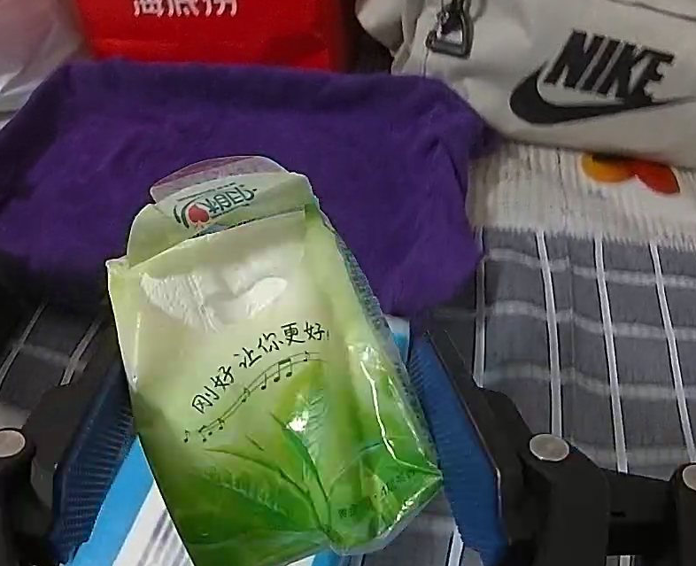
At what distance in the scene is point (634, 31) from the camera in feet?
0.986

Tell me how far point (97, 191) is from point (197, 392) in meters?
0.305

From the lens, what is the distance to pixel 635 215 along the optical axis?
13.39 inches

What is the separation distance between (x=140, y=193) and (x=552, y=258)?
272 millimetres

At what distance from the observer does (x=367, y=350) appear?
107 mm

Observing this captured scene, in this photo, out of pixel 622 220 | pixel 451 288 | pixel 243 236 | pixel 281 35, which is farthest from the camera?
pixel 281 35

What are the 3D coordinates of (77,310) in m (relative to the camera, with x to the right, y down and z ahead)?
(-0.158, 0.020, 0.295)

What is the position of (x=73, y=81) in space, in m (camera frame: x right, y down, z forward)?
(-0.234, -0.169, 0.401)

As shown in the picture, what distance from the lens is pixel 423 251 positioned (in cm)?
28.6

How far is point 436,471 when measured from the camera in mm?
102

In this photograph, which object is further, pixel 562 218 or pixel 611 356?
pixel 562 218

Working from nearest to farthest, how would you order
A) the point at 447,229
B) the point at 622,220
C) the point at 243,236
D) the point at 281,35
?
the point at 243,236 < the point at 447,229 < the point at 622,220 < the point at 281,35

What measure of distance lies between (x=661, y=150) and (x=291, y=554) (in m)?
0.384

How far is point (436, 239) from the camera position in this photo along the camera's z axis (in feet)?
0.950

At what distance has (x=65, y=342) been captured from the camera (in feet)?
0.923

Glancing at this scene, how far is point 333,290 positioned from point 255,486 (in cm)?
4.2

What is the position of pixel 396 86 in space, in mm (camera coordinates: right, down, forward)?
(36, -137, 368)

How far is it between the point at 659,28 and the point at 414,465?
343 millimetres

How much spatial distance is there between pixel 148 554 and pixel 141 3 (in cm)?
38.7

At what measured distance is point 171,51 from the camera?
39.9 centimetres

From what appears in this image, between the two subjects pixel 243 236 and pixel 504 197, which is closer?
pixel 243 236

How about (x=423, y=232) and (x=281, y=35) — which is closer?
(x=423, y=232)

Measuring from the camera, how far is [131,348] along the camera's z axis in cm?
10.3
